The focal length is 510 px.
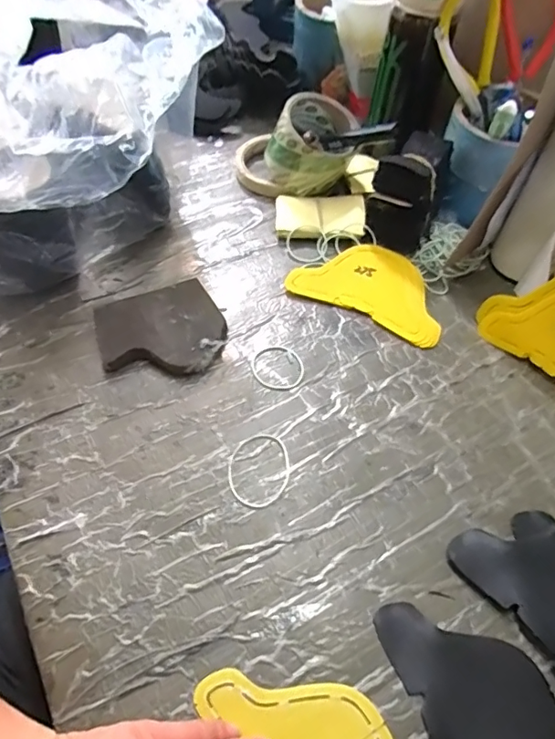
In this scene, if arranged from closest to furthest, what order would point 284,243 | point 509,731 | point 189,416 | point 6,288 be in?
point 509,731
point 189,416
point 6,288
point 284,243

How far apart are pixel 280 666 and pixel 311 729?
0.037m

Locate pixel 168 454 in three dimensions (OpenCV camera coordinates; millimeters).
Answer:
(-85, 67, 400)

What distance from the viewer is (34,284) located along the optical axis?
1.584ft

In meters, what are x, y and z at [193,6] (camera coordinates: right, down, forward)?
(-0.058, -0.248, 0.351)

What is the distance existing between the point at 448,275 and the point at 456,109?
160 millimetres

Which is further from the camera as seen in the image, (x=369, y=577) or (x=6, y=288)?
(x=6, y=288)

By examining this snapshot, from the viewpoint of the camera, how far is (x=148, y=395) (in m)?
0.428

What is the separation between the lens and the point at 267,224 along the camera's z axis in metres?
0.546

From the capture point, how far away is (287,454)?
1.328ft

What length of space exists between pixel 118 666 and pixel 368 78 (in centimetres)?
61.7

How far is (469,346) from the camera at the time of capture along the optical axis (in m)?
0.470

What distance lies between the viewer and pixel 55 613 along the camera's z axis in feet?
1.087

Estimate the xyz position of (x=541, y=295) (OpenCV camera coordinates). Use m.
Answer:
(0.228, -0.064, 0.442)

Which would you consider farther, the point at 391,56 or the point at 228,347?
the point at 391,56

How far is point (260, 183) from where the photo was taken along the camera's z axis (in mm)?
567

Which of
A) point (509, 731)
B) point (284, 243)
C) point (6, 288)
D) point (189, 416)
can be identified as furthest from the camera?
point (284, 243)

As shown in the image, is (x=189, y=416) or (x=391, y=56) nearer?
(x=189, y=416)

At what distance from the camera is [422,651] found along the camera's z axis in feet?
1.088

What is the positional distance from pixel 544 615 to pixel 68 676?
0.307 metres

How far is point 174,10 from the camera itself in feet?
1.162

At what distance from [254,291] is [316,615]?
29.0 centimetres

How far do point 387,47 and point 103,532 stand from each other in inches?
20.37
